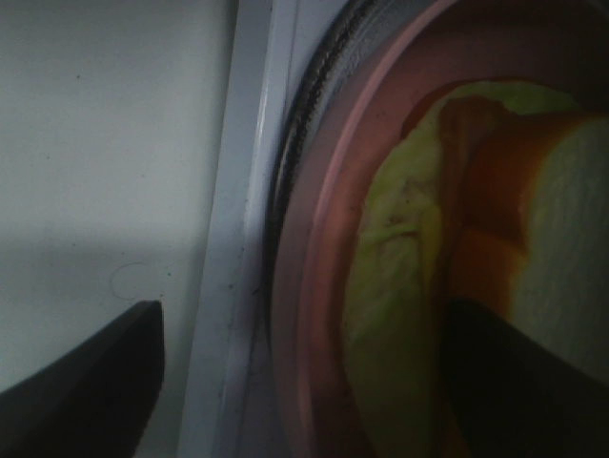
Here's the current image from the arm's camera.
### i need the depth for the spot at pixel (122, 421)
Use millimeters. Tell me briefly.
Estimated at 96 millimeters.

### How far is the spot at pixel (168, 260) from where the picture was taken? Use millimeters. Answer in a sentence.
It's about 180 millimeters away.

### Measure how far the spot at pixel (86, 230) and the spot at pixel (187, 90) are from each other. Use millimeters. Tell me briefly.
Around 62 millimeters, point to point.

